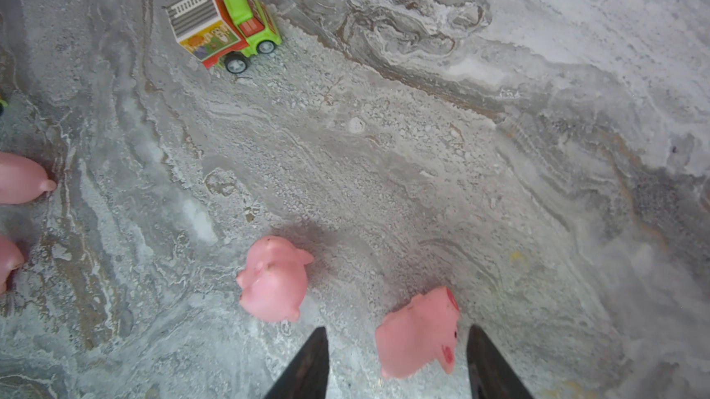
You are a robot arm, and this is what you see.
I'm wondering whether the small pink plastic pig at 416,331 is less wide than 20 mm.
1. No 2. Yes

1.

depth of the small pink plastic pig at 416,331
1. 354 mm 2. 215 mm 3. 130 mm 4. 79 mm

3.

